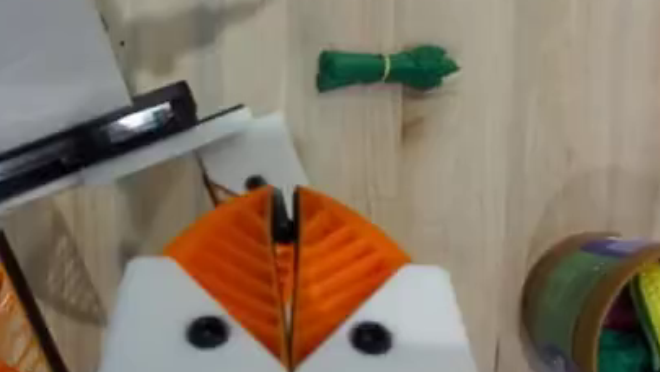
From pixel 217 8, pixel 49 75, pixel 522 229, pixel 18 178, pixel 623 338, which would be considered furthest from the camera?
pixel 522 229

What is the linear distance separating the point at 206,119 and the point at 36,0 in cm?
9.2

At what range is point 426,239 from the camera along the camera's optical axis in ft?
1.56

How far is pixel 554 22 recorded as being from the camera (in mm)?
494

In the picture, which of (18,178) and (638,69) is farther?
(638,69)

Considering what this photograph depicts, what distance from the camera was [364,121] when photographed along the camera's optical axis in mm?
455

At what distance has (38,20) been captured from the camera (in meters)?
0.16

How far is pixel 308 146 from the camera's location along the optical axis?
0.45 m

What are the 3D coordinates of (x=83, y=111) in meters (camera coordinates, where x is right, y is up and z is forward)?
(-0.091, 0.027, 0.212)

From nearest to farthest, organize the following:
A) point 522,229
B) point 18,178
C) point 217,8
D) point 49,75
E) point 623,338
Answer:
point 49,75, point 18,178, point 217,8, point 623,338, point 522,229

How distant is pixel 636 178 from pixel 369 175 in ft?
0.77

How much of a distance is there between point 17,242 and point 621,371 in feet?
1.44

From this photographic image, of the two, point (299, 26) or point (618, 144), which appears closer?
point (299, 26)

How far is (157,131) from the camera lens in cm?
23.0

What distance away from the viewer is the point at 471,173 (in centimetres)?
48.3

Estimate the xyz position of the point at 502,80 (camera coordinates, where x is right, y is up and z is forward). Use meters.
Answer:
(0.135, 0.083, 0.485)

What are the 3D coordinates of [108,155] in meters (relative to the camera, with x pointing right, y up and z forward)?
(-0.087, 0.012, 0.227)

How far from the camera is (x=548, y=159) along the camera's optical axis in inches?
19.73

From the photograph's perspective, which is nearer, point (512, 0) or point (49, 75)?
point (49, 75)

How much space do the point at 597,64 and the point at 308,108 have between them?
0.24 meters

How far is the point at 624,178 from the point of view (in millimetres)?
523

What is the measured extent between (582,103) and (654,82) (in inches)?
2.74

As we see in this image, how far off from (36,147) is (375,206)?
290 mm
